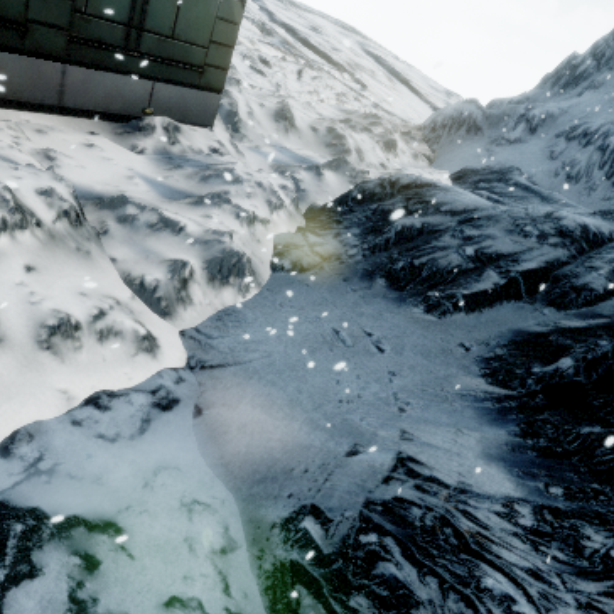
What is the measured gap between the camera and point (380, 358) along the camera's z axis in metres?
6.78

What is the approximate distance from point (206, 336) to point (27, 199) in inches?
101

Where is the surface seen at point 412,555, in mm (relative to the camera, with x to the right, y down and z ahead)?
(775, 1856, 4013)

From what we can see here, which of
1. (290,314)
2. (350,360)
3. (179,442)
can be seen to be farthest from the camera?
(290,314)

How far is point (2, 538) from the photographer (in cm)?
333

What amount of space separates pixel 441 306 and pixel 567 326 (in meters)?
1.73

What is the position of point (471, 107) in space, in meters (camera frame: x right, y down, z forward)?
(6.74, -8.22, 22.96)

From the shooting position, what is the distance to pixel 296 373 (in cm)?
623

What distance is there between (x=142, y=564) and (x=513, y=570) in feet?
8.77

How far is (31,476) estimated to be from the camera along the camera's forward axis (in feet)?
13.8

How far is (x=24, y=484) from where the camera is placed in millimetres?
4142

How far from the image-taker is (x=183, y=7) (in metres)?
9.74

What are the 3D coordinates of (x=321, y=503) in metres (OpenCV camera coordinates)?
(0.12, 1.71, 4.65)

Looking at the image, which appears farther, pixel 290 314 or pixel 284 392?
pixel 290 314

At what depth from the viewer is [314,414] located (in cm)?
567

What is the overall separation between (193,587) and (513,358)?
4.85m

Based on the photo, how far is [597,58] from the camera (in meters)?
24.7

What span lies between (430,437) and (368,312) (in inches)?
99.6

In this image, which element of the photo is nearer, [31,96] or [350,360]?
[350,360]

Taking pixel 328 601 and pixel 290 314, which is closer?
pixel 328 601

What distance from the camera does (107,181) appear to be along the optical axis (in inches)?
327

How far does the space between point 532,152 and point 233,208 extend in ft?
55.5

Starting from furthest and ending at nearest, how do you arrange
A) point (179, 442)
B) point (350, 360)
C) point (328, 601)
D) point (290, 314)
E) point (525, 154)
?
point (525, 154) → point (290, 314) → point (350, 360) → point (179, 442) → point (328, 601)
